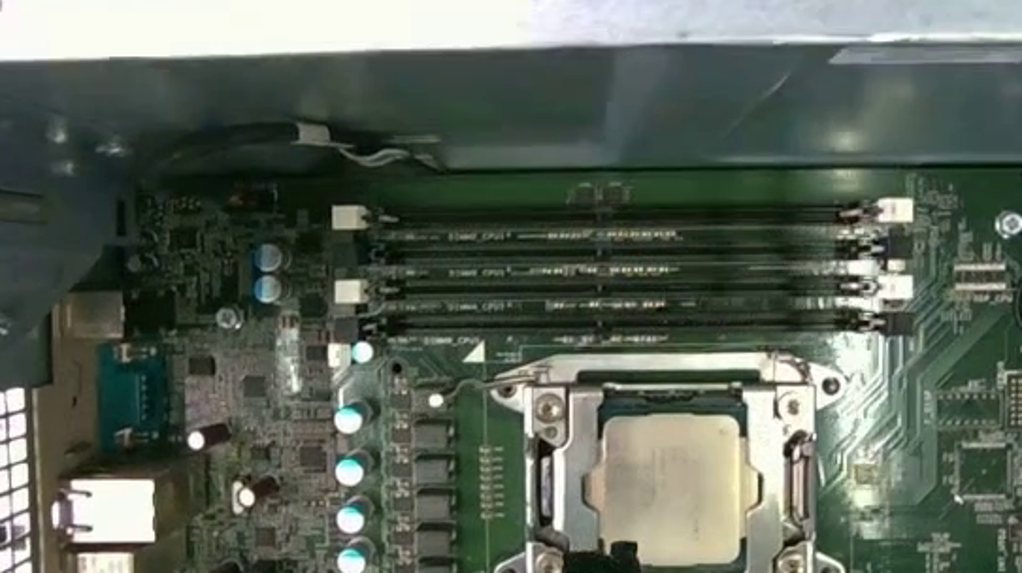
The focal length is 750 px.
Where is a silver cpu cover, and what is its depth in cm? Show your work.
Position in the image: (698, 472)
Opposite edges: (527, 490), (815, 490)
Apparent span = 815 - 527 = 288 px
Real span ≈ 8.2 cm
Distance = focal length · real span / apparent span = 750 · 8.2 / 288 = 21.4 cm
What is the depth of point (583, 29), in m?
0.068
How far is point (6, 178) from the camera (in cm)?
14.0
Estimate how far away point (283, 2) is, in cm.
6.9
